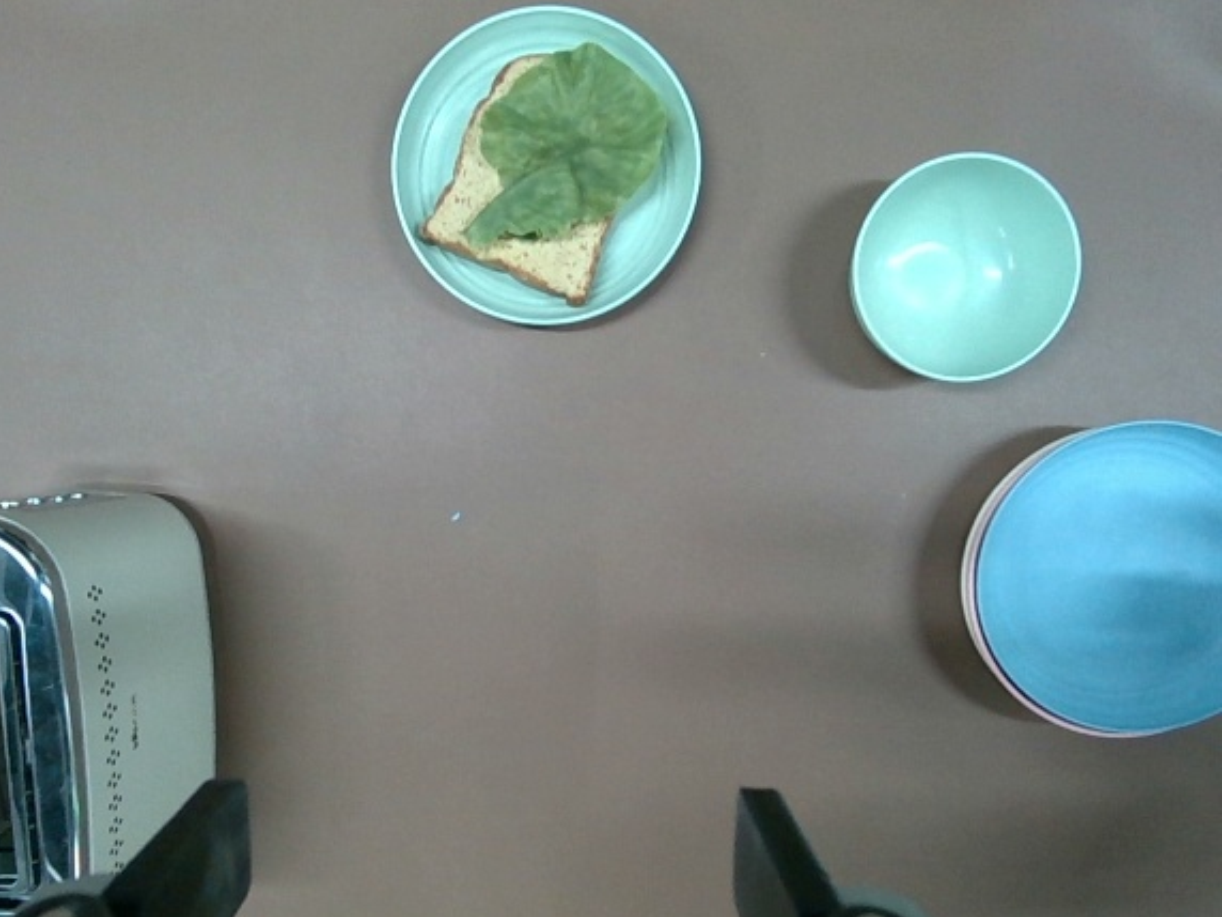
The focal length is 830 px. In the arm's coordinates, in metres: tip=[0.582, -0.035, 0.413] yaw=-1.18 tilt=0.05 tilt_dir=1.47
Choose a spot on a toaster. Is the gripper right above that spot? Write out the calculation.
Toaster: pixel (41, 623)
Where the gripper would land: (560, 572)
Offset right in the image ≈ -0.257 m
Offset up in the image ≈ 0.000 m
Image right, in the arm's axes = (cos(yaw), sin(yaw)) = (cos(-1.18), sin(-1.18)) = (0.381, -0.925)
Image up, in the arm's axes = (-sin(yaw), cos(yaw)) = (0.925, 0.381)
Move = offset right * image right + offset up * image up = -0.257 * (0.381, -0.925) + 0.000 * (0.925, 0.381) = (-0.098, 0.238) m
New position = tip + move = (0.582, -0.035) + (-0.098, 0.238) = (0.484, 0.203) m
Length of the move = sqrt((-0.098)^2 + 0.238^2) = 0.257 m
Lined up (within 0.02 m)? 0.257 >= 0.02, so no
